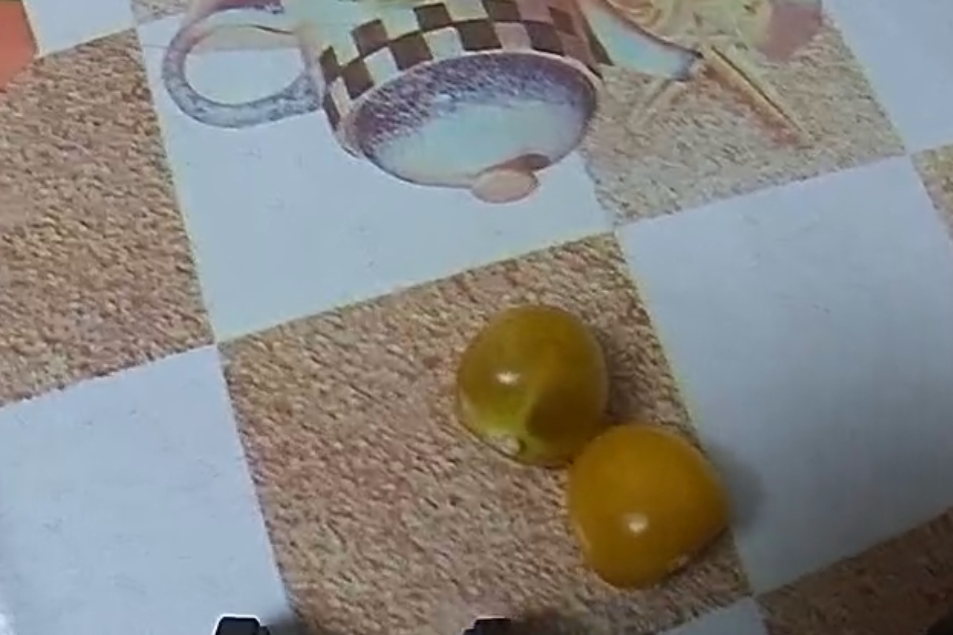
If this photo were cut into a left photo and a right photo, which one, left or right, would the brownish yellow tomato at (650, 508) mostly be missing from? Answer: left
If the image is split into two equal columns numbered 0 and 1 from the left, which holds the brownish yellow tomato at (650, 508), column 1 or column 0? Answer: column 1
